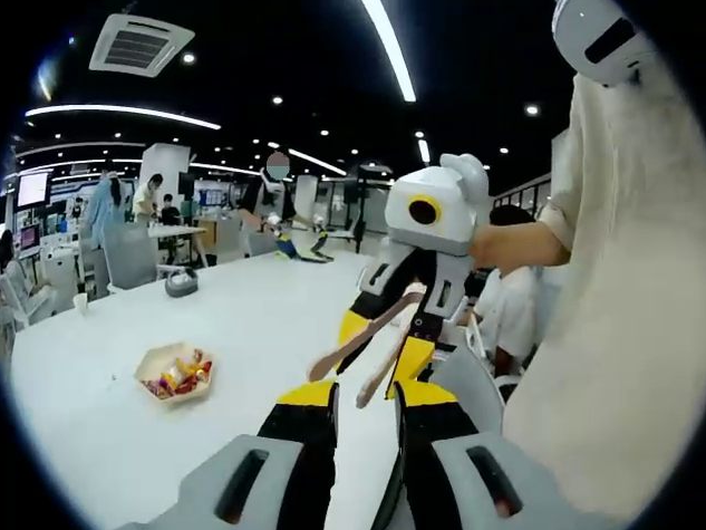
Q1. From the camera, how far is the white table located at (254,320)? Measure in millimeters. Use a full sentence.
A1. The estimated depth of the white table located at (254,320) from the camera is 714 millimeters.

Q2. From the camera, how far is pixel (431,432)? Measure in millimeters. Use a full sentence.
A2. The estimated depth of pixel (431,432) from the camera is 62 millimeters.

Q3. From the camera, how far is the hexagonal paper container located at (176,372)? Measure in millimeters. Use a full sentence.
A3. The estimated depth of the hexagonal paper container located at (176,372) from the camera is 347 millimeters.

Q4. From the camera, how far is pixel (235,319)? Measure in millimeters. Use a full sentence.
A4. The estimated depth of pixel (235,319) from the camera is 695 millimeters.

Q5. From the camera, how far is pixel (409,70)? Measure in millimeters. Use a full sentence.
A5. The estimated depth of pixel (409,70) from the camera is 1623 millimeters.

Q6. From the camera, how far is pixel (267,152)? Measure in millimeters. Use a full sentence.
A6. The estimated depth of pixel (267,152) from the camera is 5084 millimeters.

